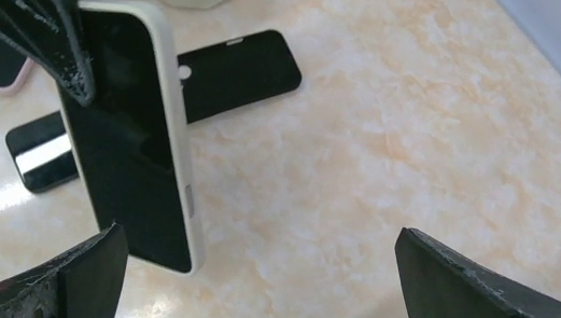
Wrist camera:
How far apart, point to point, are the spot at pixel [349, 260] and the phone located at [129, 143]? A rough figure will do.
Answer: approx. 11 inches
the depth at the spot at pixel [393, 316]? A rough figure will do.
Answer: approx. 18 inches
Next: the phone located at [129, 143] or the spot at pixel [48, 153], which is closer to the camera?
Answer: the phone located at [129, 143]
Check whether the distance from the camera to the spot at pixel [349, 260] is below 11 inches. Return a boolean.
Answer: false
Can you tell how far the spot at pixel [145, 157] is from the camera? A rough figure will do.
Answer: approx. 9 inches
